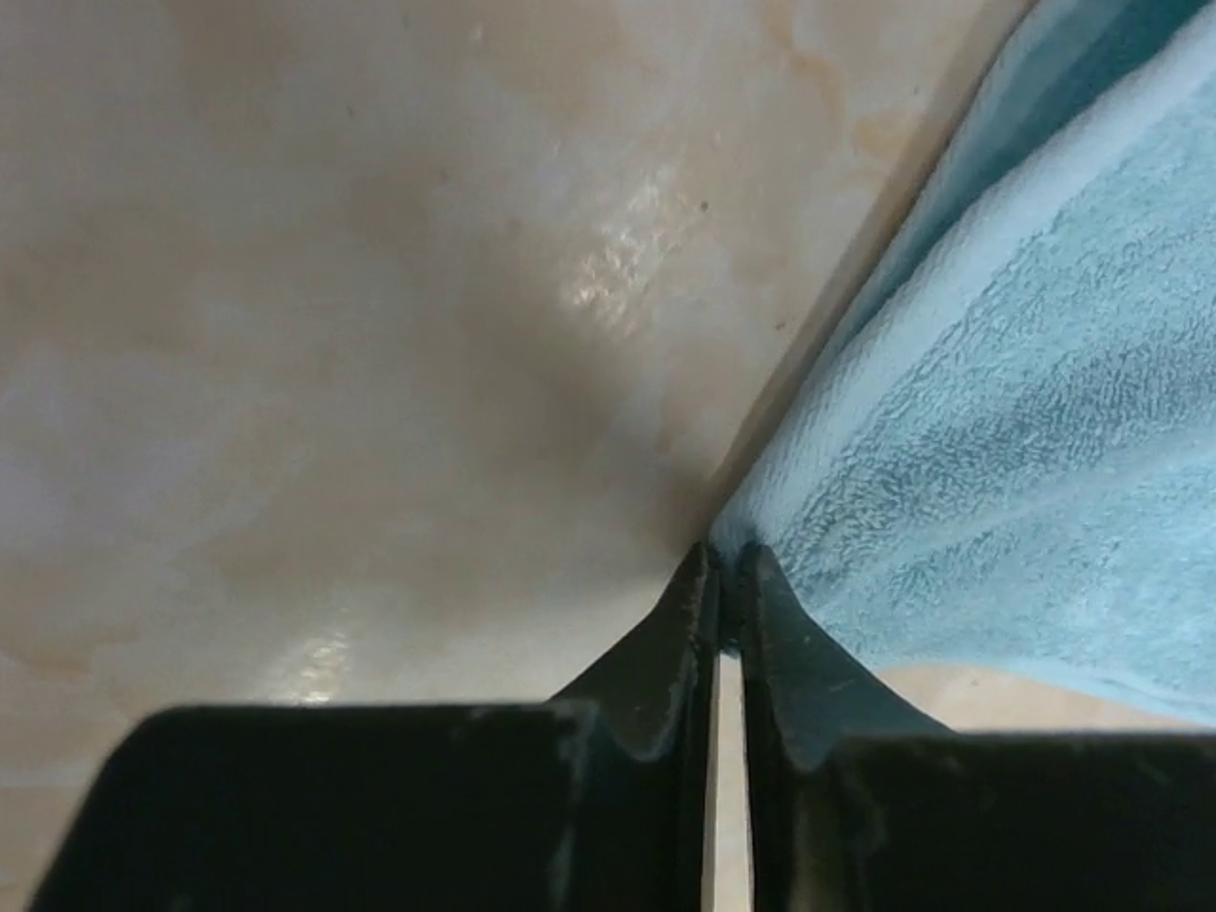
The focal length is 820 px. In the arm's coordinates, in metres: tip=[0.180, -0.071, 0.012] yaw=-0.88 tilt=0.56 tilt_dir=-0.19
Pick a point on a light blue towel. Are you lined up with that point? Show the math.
Light blue towel: pixel (1133, 479)
Spot straight below the gripper: (728, 560)
Gap right in the image ≈ 0.103 m
Gap up in the image ≈ -0.009 m, ignoring height (the point only appears above the landing spot because of the viewpoint)
Image right, in the arm's axes = (cos(yaw), sin(yaw)) = (cos(-0.88), sin(-0.88)) = (0.637, -0.771)
Image up, in the arm's axes = (-sin(yaw), cos(yaw)) = (0.771, 0.637)
Move = gap right × image right + gap up × image up = 0.103 × (0.637, -0.771) + (-0.009) × (0.771, 0.637) = (0.059, -0.085) m
Target = tip + move = (0.180, -0.071) + (0.059, -0.085) = (0.239, -0.156) m
Length of the move = √(0.059² + (-0.085)²) = 0.103 m
Lined up (within 0.02 m)? 0.103 ≥ 0.02, so no
